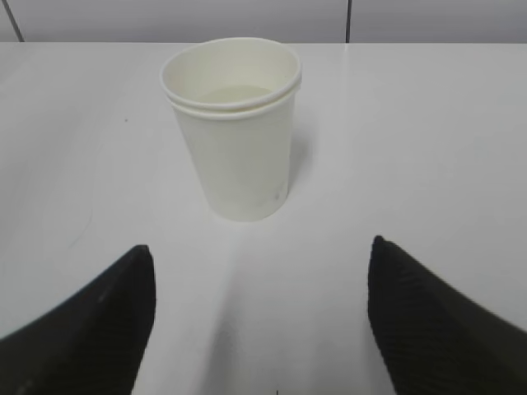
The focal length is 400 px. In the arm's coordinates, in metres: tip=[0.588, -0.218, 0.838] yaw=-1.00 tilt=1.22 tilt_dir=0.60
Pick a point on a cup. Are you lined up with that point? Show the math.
Cup: pixel (235, 156)
Going straight down, the gripper lands at: (274, 372)
Gap right in the picture ~ -0.015 m
Gap up in the picture ~ 0.087 m
Picture right, in the arm's axes = (cos(yaw), sin(yaw)) = (cos(-1.00), sin(-1.00)) = (0.540, -0.841)
Picture up, in the arm's axes = (-sin(yaw), cos(yaw)) = (0.841, 0.540)
Move = gap right * picture right + gap up * picture up = -0.015 * (0.540, -0.841) + 0.087 * (0.841, 0.540) = (0.065, 0.060) m
Goal = tip + move = (0.588, -0.218) + (0.065, 0.060) = (0.653, -0.158) m
Distance to move = sqrt(0.065**2 + 0.060**2) = 0.088 m
Lined up (within 0.02 m)? 0.088 >= 0.02, so no
